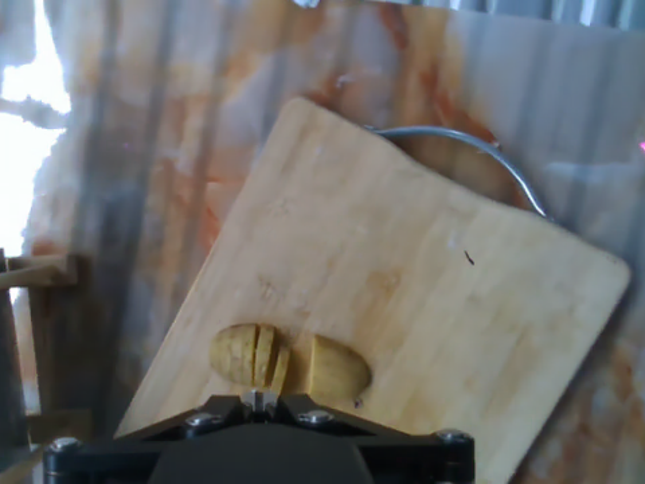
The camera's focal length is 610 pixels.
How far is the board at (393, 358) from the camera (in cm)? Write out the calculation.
Actual size ≈ 23.2 cm
Edge pixels: (206, 261), (536, 432)
Size in pixels = √((536 - 206)² + (432 - 261)²) = 372 px
Distance = focal length · actual size / size in pixels = 610 · 23.2 / 372 = 38.0 cm
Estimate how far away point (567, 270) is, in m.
0.365
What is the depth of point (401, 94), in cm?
39.0
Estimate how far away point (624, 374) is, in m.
0.382
